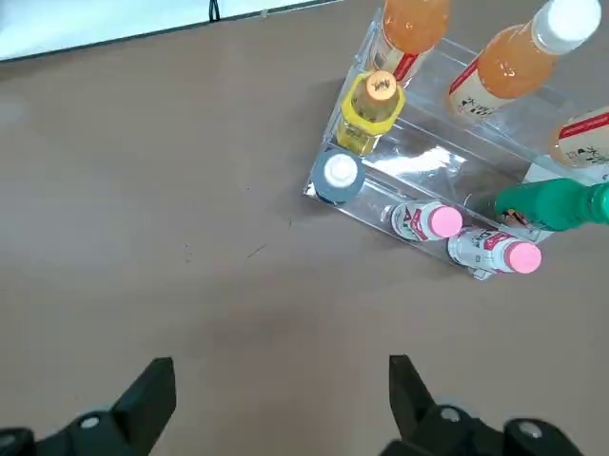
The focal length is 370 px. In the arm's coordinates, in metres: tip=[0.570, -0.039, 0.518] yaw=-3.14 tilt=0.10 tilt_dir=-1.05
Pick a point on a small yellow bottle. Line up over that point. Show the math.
Small yellow bottle: pixel (373, 104)
Spot straight below the gripper: (316, 252)
Gap right in the image ≈ 0.064 m
Gap up in the image ≈ 0.171 m
Image right, in the arm's axes = (cos(yaw), sin(yaw)) = (cos(-3.14), sin(-3.14)) = (-1.000, -0.002)
Image up, in the arm's axes = (-sin(yaw), cos(yaw)) = (0.002, -1.000)
Move = gap right · image right + gap up · image up = 0.064 · (-1.000, -0.002) + 0.171 · (0.002, -1.000) = (-0.064, -0.171) m
Goal = tip + move = (0.570, -0.039) + (-0.064, -0.171) = (0.506, -0.210) m
Length of the move = √((-0.064)² + (-0.171)²) = 0.183 m
Lined up before the move (within 0.02 m)? 0.183 ≥ 0.02, so no
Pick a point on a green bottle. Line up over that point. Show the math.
Green bottle: pixel (557, 204)
Spot straight below the gripper: (316, 252)
Gap right in the image ≈ 0.284 m
Gap up in the image ≈ 0.075 m
Image right, in the arm's axes = (cos(yaw), sin(yaw)) = (cos(-3.14), sin(-3.14)) = (-1.000, -0.002)
Image up, in the arm's axes = (-sin(yaw), cos(yaw)) = (0.002, -1.000)
Move = gap right · image right + gap up · image up = 0.284 · (-1.000, -0.002) + 0.075 · (0.002, -1.000) = (-0.284, -0.076) m
Goal = tip + move = (0.570, -0.039) + (-0.284, -0.076) = (0.286, -0.115) m
Length of the move = √((-0.284)² + (-0.076)²) = 0.294 m
Lined up before the move (within 0.02 m)? 0.294 ≥ 0.02, so no
